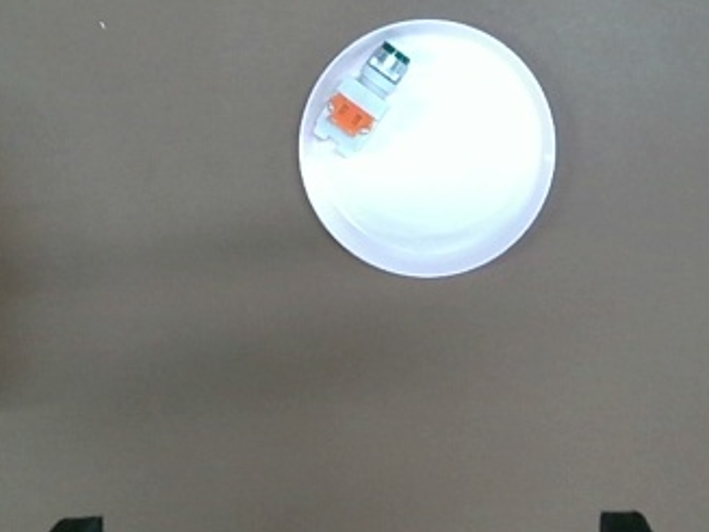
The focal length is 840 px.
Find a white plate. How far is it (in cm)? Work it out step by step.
Position in the image: (449, 179)
Edge pixels: (427, 20), (427, 276)
Apparent size = 276 - 20 = 256 px
Actual size: about 18.5 cm
Distance from the camera = focal length * actual size / apparent size = 840 * 18.5 / 256 = 60.7 cm
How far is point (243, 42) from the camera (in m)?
0.616
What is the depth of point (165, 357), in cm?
65.1
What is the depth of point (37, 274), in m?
0.647
